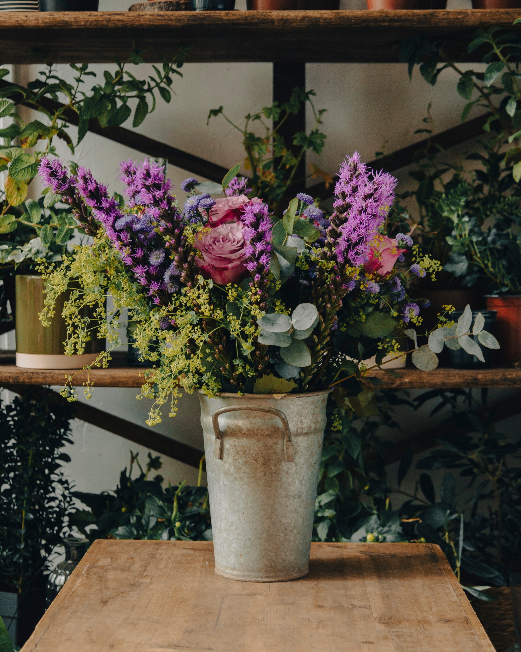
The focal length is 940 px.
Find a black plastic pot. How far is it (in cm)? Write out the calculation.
Position in the image: (465, 356)
Endpoints: (465, 368), (483, 310)
Span in the image = sqrt((483 - 465)^2 + (368 - 310)^2) = 61 px
Real span: about 11.0 cm
Distance from the camera = focal length * real span / span in the image = 940 * 11.0 / 61 = 169.5 cm
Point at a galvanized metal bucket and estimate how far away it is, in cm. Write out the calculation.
Position in the image: (263, 481)
Endpoints: (260, 580), (264, 395)
Span in the image = sqrt((264 - 260)^2 + (580 - 395)^2) = 185 px
Real span: about 25.5 cm
Distance from the camera = focal length * real span / span in the image = 940 * 25.5 / 185 = 129.6 cm
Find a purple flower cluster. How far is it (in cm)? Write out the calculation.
Position in the image: (131, 225)
Endpoints: (83, 167), (178, 287)
Span in the image = sqrt((178 - 83)^2 + (287 - 167)^2) = 153 px
Real span: about 20.4 cm
Distance from the camera = focal length * real span / span in the image = 940 * 20.4 / 153 = 125.3 cm
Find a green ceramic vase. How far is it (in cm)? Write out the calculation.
Position in the image: (42, 336)
Endpoints: (16, 278), (69, 368)
Span in the image = sqrt((69 - 16)^2 + (368 - 278)^2) = 104 px
Real span: about 18.6 cm
Distance from the camera = focal length * real span / span in the image = 940 * 18.6 / 104 = 168.1 cm
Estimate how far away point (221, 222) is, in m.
1.264
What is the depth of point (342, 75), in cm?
211.5
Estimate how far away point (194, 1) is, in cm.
165.7
